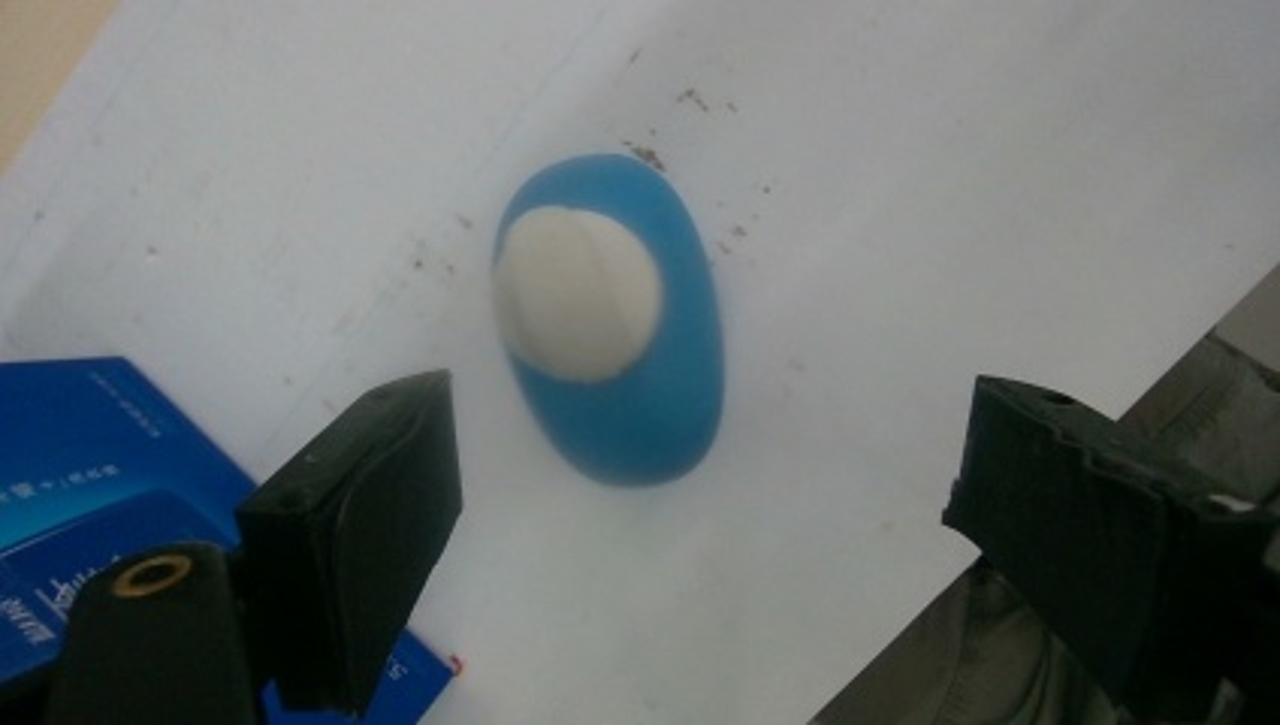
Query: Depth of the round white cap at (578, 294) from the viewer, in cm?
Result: 12.1 cm
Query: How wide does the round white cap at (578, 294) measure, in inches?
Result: 1.3 in
